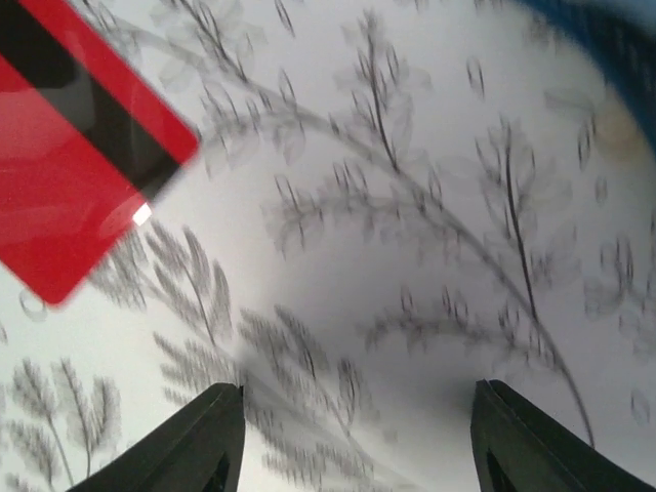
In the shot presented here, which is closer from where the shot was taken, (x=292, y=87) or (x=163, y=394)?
(x=292, y=87)

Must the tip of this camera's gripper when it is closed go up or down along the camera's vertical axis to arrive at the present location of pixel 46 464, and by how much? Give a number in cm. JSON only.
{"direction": "down", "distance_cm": 2.1}

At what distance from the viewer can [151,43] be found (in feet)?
0.286

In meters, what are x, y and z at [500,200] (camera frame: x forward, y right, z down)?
(0.084, 0.034, -0.009)

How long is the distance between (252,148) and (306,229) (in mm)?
19

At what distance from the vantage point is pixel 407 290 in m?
0.090

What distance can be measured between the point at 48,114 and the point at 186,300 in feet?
0.155

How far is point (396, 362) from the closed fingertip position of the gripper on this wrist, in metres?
0.012

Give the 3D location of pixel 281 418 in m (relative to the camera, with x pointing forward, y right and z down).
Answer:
(0.102, -0.011, 0.040)

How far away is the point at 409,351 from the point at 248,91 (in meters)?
0.062

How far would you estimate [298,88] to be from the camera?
85 mm

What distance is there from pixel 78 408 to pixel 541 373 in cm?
10.8

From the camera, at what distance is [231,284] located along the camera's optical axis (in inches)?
3.78

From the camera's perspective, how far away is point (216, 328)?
9.9cm

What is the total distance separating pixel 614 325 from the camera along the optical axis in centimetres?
8.6

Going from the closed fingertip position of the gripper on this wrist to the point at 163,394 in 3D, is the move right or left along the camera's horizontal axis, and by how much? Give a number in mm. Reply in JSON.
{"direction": "left", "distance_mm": 46}

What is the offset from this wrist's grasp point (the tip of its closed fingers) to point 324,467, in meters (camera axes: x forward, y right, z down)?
(0.008, -0.008, 0.018)

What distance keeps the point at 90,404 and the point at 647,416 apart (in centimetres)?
12.7

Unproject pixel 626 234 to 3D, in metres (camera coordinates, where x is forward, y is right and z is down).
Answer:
(0.081, 0.058, -0.002)

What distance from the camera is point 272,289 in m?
0.095

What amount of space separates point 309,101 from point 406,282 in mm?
41

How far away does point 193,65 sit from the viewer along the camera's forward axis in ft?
0.285

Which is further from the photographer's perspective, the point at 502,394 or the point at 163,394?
the point at 163,394

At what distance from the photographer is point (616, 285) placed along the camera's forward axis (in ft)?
0.275
